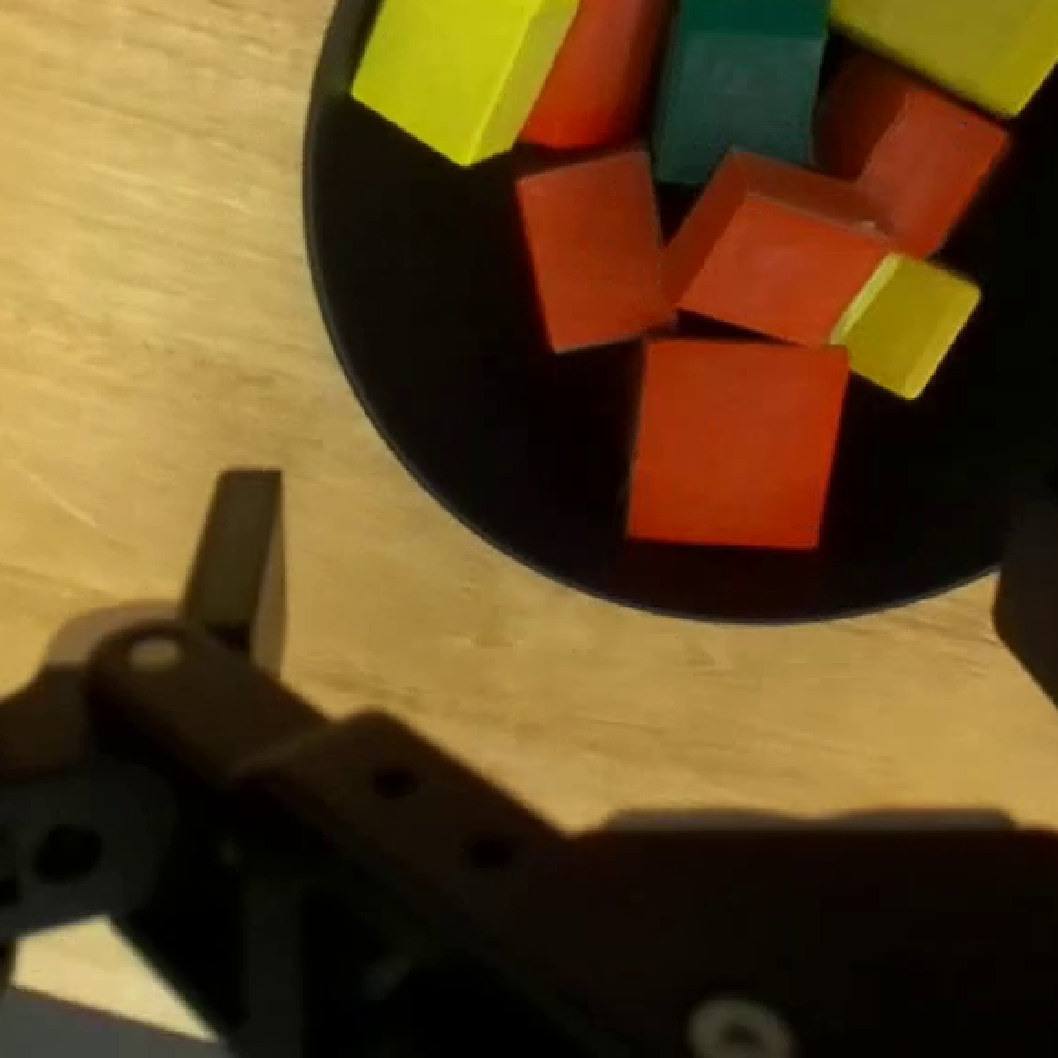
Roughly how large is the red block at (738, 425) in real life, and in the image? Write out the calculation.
True size: about 4.3 cm
Edges: (728, 544), (746, 342)
Size in the image = sqrt((746 - 728)^2 + (544 - 342)^2) = 203 px
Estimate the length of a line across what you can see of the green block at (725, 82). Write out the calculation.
True size: about 2.9 cm
Edges: (662, 75), (816, 92)
Size in the image = sqrt((816 - 662)^2 + (92 - 75)^2) = 155 px
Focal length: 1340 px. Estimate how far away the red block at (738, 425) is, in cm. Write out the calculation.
Depth = focal length * true size / size in the image = 1340 * 4.3 / 203 = 28.4 cm
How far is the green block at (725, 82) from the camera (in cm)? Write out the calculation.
Depth = focal length * true size / size in the image = 1340 * 2.9 / 155 = 25.1 cm
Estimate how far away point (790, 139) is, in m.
0.258
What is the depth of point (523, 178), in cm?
26.1
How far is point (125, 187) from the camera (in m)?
0.312
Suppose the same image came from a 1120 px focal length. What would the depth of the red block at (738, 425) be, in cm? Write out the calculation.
Depth = focal length * true size / size in the image = 1120 * 4.3 / 203 = 23.7 cm
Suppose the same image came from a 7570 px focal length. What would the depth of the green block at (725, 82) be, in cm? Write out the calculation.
Depth = focal length * true size / size in the image = 7570 * 2.9 / 155 = 141.6 cm
